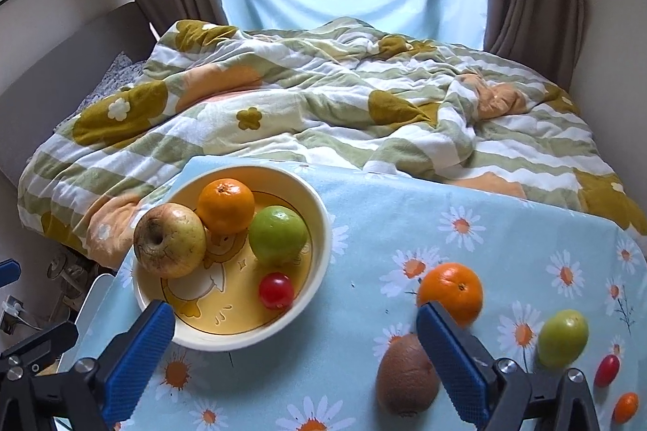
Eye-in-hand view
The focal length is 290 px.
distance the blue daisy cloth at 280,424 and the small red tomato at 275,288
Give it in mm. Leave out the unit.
116
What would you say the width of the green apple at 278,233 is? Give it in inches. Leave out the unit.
1.9
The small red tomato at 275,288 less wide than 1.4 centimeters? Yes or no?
no
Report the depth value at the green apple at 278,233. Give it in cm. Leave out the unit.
23.5
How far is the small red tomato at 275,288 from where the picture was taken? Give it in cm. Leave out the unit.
22.9
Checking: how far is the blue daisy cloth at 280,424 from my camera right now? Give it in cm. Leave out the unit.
19.2
